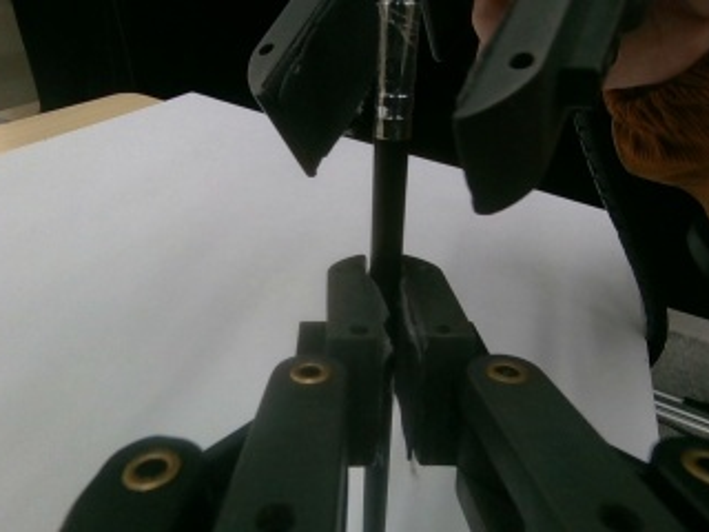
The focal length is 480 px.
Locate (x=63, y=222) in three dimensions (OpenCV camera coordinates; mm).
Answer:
(-196, -29, 314)

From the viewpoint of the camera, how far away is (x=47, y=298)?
255 mm

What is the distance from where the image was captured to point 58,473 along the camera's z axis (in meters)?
0.180

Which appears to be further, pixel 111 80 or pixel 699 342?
pixel 699 342

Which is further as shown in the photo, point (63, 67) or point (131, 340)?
point (63, 67)

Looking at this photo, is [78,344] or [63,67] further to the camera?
[63,67]

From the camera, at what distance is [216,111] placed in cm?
52.4

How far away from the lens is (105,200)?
34.4 centimetres

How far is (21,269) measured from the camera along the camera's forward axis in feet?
0.886

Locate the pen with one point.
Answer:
(391, 211)

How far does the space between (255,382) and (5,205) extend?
0.769ft

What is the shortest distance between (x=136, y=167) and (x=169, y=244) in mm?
122

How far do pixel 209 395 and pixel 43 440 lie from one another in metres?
0.068

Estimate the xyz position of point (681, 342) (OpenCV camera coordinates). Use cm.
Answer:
(93.2, 21.9, 140.0)

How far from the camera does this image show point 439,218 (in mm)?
400

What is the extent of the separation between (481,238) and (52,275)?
0.979ft

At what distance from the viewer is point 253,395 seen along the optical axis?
22.6cm

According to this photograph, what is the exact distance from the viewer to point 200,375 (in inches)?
9.05
